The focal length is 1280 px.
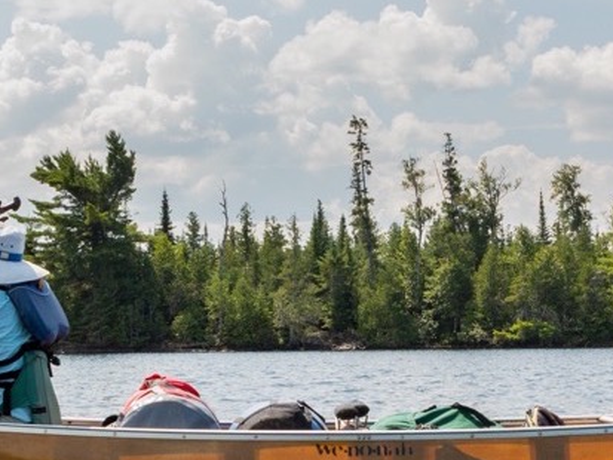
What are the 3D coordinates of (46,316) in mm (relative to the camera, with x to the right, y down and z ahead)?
(-1689, 567, 8309)

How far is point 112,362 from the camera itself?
61.2 metres

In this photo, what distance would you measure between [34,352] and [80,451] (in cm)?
76

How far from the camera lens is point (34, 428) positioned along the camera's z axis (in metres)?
8.38

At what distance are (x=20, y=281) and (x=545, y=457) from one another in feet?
12.0

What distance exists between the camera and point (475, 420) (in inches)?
358

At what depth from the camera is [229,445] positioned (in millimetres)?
8398

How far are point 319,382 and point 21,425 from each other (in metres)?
26.2

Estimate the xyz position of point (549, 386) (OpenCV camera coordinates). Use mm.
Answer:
(6219, 4006, 32369)

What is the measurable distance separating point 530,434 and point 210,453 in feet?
7.03

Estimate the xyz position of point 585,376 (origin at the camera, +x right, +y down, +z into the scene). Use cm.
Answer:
(880, 462, 3994)

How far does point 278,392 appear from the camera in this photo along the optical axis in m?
28.9

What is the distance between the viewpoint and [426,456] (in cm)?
843

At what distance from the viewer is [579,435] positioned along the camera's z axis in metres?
8.54

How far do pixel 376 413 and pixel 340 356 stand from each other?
48497 mm

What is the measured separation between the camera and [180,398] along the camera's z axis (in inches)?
355

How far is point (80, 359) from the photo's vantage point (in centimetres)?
6960
